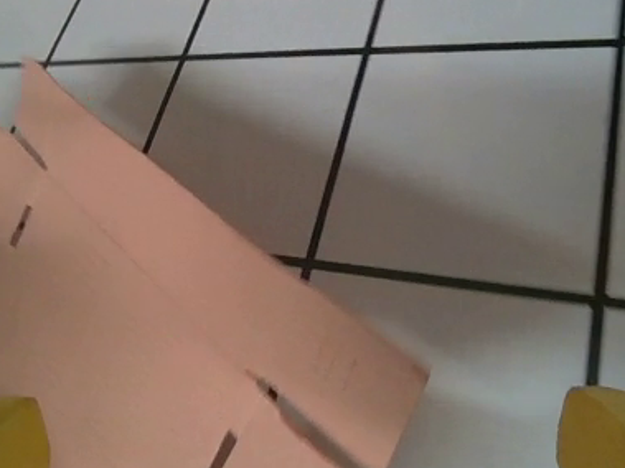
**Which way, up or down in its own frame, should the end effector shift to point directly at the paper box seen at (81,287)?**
Go down.

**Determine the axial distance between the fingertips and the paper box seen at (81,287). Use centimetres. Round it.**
Around 15 cm to go.

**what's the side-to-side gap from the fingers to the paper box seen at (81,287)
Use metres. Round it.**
Best guess: 0.08 m to the left.

